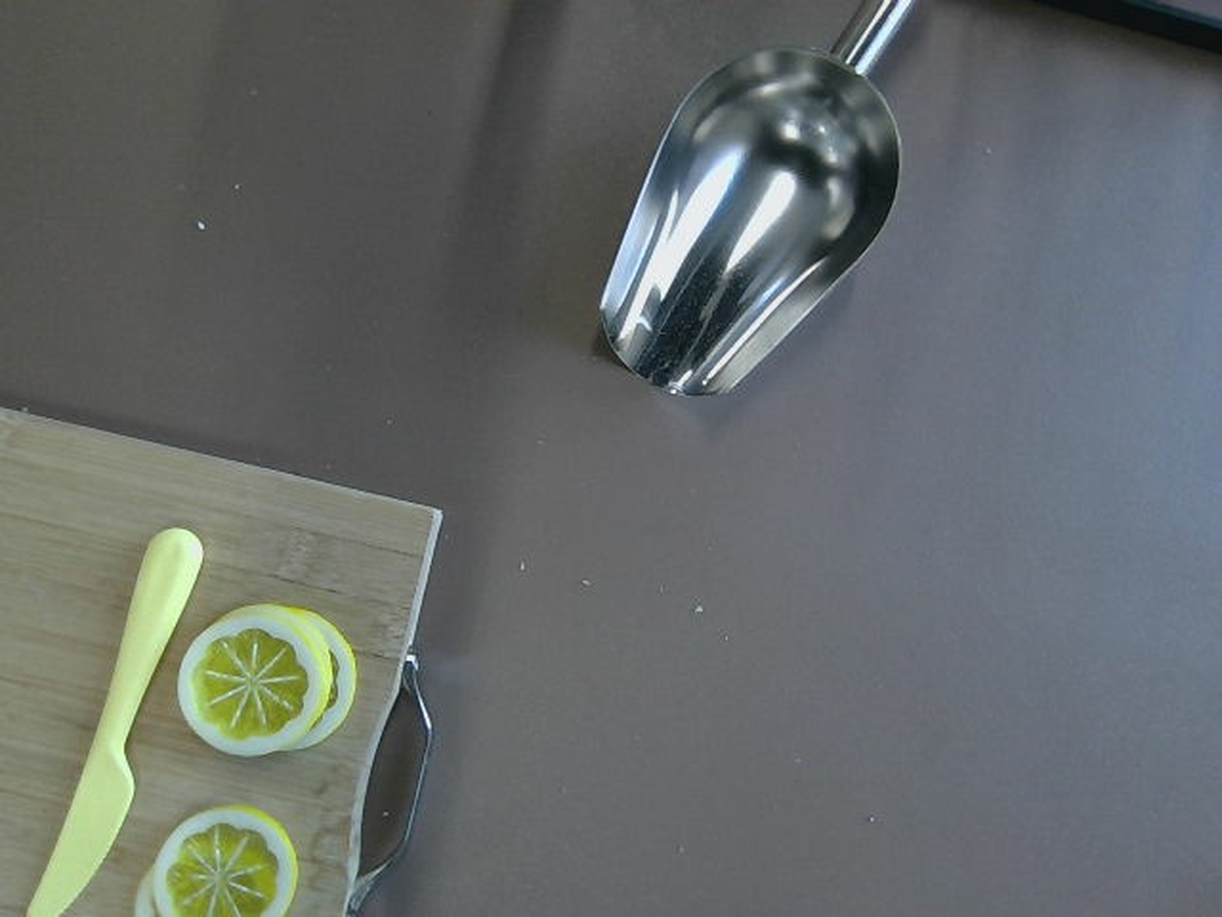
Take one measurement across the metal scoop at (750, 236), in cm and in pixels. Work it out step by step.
Physical size ≈ 14.6 cm
Endpoints: (688, 393), (823, 55)
Size in pixels = √((823 − 688)² + (393 − 55)²) = 364 px
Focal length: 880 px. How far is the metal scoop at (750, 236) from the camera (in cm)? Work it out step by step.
Distance from the camera = focal length × physical size ÷ size in pixels = 880 × 14.6 ÷ 364 = 35.3 cm
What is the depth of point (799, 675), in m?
0.396
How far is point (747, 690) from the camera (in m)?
0.395
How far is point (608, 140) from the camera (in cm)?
39.8
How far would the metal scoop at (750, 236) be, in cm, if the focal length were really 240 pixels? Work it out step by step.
Distance from the camera = focal length × physical size ÷ size in pixels = 240 × 14.6 ÷ 364 = 9.6 cm
